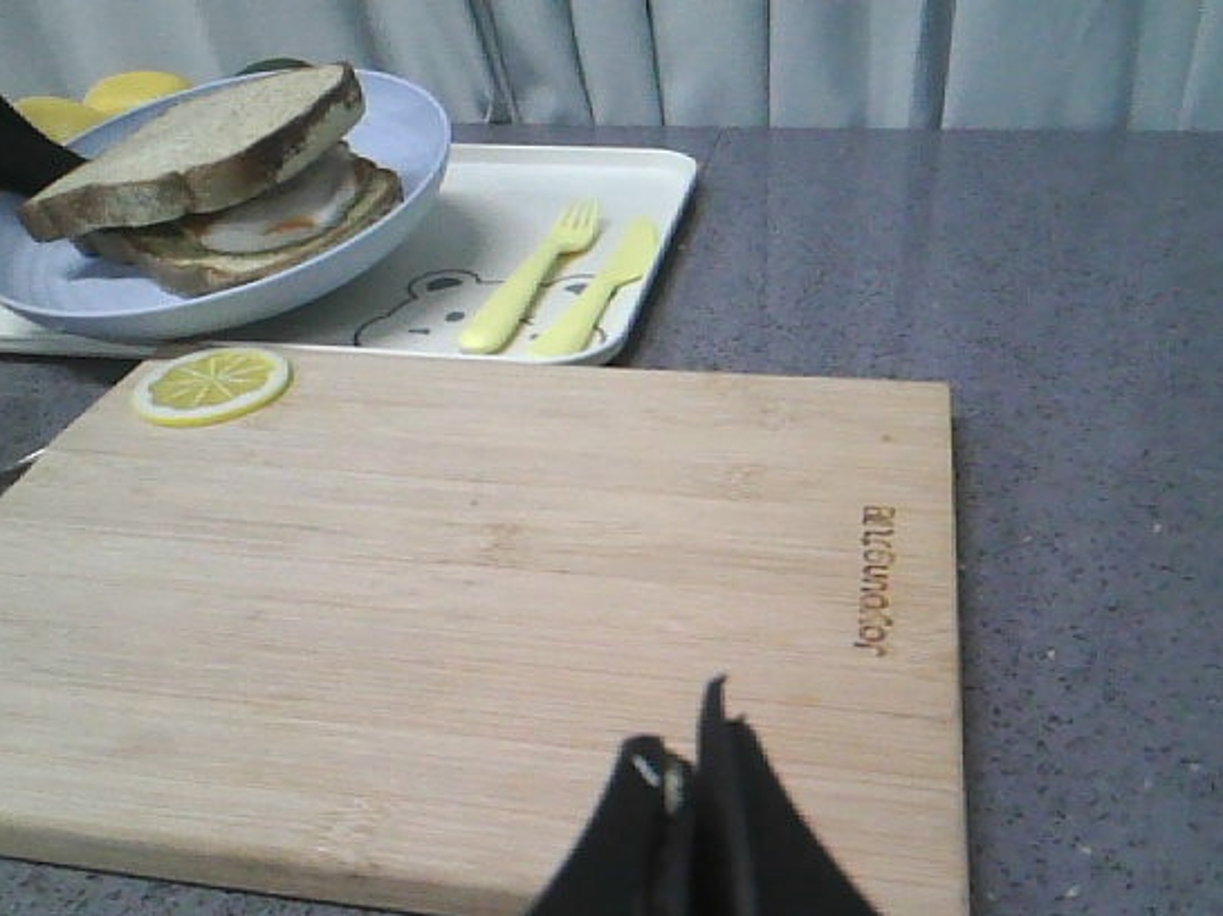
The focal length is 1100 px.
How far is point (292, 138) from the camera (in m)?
0.474
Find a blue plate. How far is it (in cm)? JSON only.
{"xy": [66, 290], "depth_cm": 51.0}
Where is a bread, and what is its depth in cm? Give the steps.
Location: (221, 147)
Edge pixels: (18, 212), (363, 104)
Apparent size = √((363 − 18)² + (212 − 104)²) = 362 px
True size ≈ 16.2 cm
Depth = focal length × true size / apparent size = 1100 × 16.2 / 362 = 49.2 cm
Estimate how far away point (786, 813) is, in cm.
9.3
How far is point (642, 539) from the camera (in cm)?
35.1
